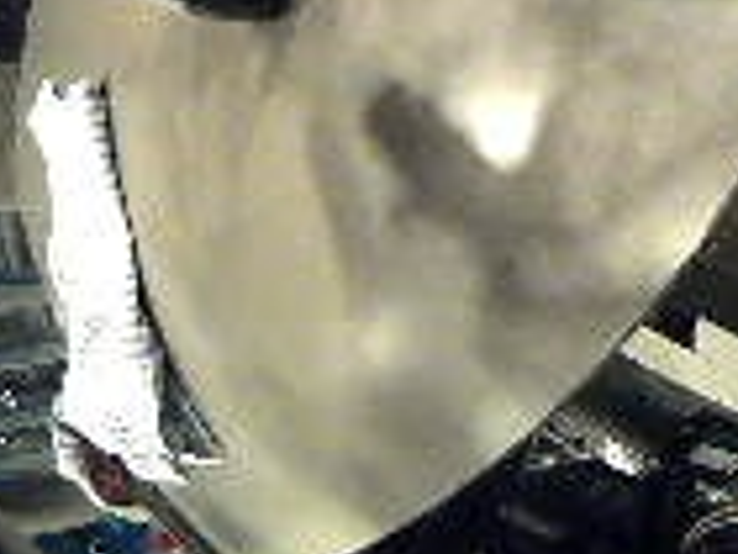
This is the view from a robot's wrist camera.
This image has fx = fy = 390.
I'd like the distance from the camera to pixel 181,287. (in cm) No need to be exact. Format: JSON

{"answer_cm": 28}

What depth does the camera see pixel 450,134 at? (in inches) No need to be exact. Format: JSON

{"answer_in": 5}

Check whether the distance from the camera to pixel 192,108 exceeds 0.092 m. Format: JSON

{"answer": true}

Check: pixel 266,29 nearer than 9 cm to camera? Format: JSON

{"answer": false}

